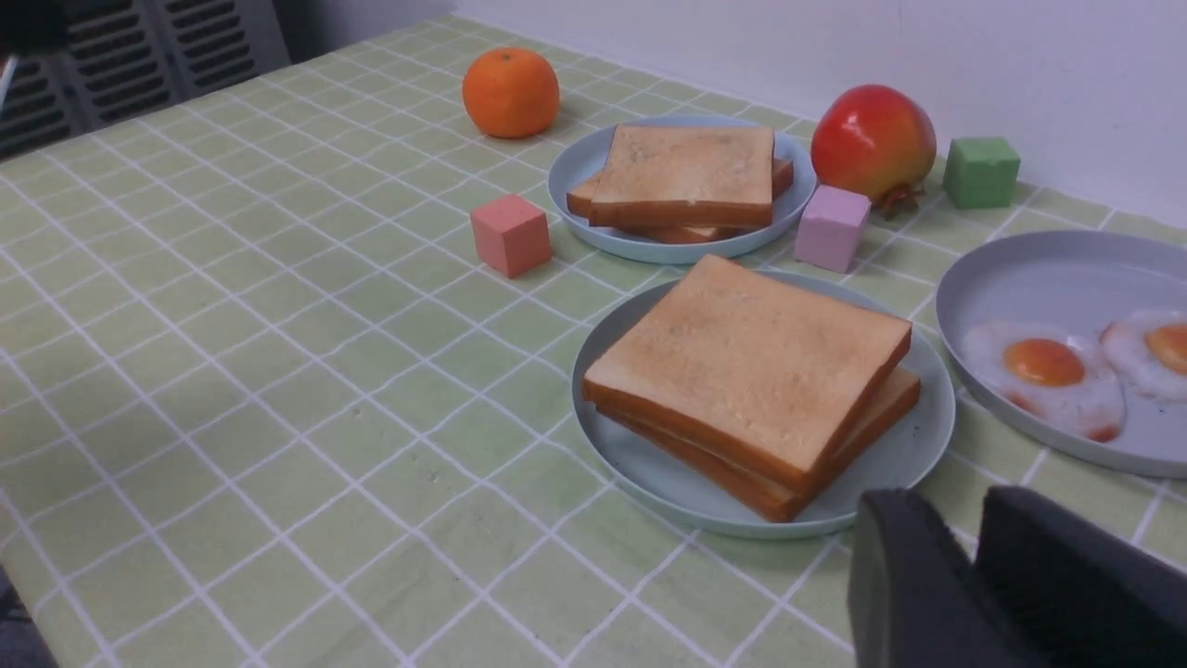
Input: To reach the egg at (1040, 365), does the toast at (752, 363) need to go left or right, judging by the image?
a) right b) left
Output: a
Input: If the robot picked up the egg at (1040, 365), which horizontal direction would it need to carry it to reach the plate at (657, 479)?
a) left b) right
Output: a
Input: Is the width of the toast at (752, 363) too great for fingers that open to 6 cm?
a) Yes b) No
Output: a
Input: With the toast at (752, 363) as the fixed target, is the plate at (657, 479) moved down or up in the image?
a) up b) down
Output: a
Input: To get to the plate at (657, 479), what vertical direction in the photo does the egg at (1040, 365) need to move in?
a) up b) down
Output: b
